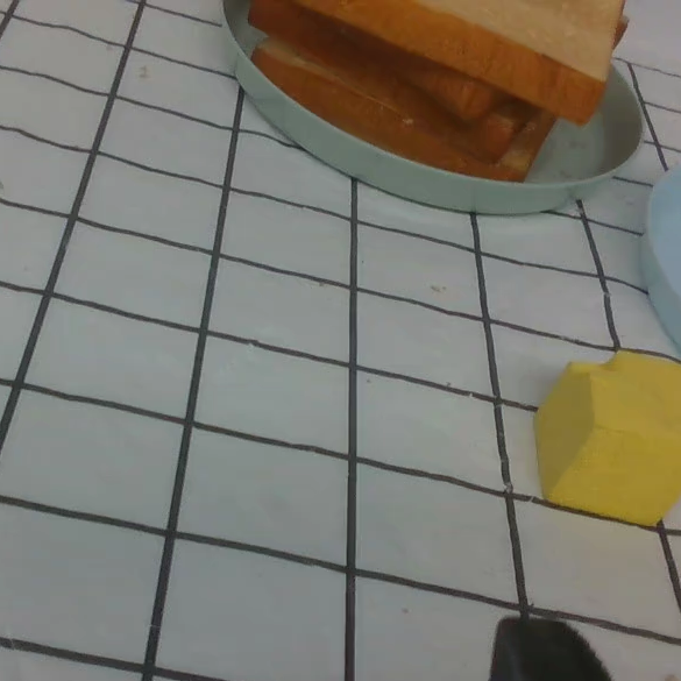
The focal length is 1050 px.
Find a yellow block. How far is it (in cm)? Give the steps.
Position in the image: (621, 435)
Opposite edges: (605, 517), (643, 353)
Apparent span = √((643 − 605)² + (517 − 353)²) = 168 px
Actual span ≈ 5.1 cm
Depth = focal length × actual span ÷ apparent span = 1050 × 5.1 ÷ 168 = 31.9 cm
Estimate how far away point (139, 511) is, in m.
0.276
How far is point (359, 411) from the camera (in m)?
0.327
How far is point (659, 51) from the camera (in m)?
0.556
